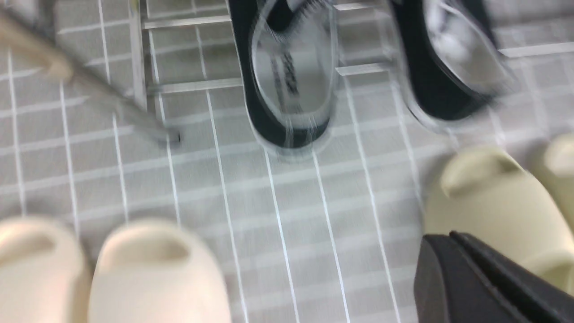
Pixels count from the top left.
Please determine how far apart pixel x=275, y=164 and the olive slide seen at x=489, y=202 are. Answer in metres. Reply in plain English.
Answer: Looks like 0.199 m.
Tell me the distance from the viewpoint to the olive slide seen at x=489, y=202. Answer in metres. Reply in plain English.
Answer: The camera is 0.357 m from the olive slide seen at x=489, y=202.
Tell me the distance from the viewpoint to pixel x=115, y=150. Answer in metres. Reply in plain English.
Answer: It's about 0.404 m away.
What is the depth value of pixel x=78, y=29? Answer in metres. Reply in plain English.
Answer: Roughly 0.424 m from the viewpoint.
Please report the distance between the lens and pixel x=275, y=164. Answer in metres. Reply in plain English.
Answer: That's 0.409 m.
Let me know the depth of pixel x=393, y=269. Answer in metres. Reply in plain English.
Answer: Its depth is about 0.400 m.
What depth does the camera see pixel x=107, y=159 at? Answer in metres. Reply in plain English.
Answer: Looks like 0.403 m.
